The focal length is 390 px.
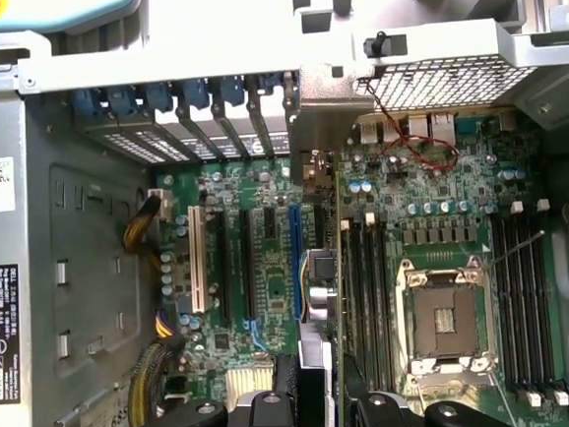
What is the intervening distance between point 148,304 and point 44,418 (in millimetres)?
131

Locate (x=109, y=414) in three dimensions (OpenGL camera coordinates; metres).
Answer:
(-0.113, -0.130, -0.245)

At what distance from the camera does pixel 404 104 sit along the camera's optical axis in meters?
0.279

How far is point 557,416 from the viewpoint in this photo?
0.301 metres

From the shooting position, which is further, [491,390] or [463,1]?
[463,1]

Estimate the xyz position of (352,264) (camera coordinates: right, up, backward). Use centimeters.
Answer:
(5.6, -4.1, -31.5)

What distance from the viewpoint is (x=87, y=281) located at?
231 mm

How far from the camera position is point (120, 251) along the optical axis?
27.7cm

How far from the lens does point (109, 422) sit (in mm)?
244

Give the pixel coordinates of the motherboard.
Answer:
(266, 203)

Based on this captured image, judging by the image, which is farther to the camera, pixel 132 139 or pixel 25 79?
pixel 132 139

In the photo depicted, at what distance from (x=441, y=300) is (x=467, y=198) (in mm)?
87

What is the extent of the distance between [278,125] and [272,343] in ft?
0.579

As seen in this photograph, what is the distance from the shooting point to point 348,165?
32.6 cm

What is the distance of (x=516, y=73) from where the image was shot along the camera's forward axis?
9.01 inches

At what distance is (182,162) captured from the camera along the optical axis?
328 mm

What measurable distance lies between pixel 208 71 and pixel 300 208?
0.540 feet
